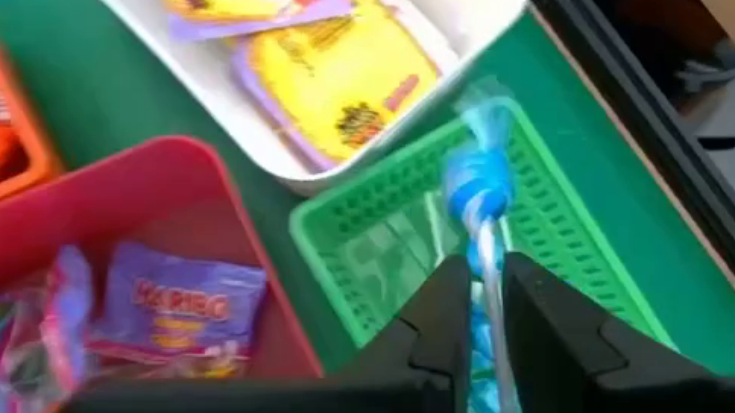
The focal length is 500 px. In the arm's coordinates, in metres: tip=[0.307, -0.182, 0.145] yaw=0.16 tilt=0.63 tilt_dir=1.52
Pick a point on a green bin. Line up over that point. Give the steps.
Green bin: pixel (392, 254)
Where the gripper would land: (411, 310)
Gap right in the picture ~ -0.010 m
Gap up in the picture ~ 0.027 m
Picture right, in the arm's axes = (cos(yaw), sin(yaw)) = (cos(0.16), sin(0.16)) = (0.987, 0.159)
Picture up, in the arm's axes = (-sin(yaw), cos(yaw)) = (-0.159, 0.987)
Move = gap right * picture right + gap up * picture up = -0.010 * (0.987, 0.159) + 0.027 * (-0.159, 0.987) = (-0.014, 0.025) m
Goal = tip + move = (0.307, -0.182) + (-0.014, 0.025) = (0.293, -0.157) m
Length of the move = sqrt((-0.014)**2 + 0.025**2) = 0.029 m
Lined up before the move (within 0.02 m)? 0.029 >= 0.02, so no
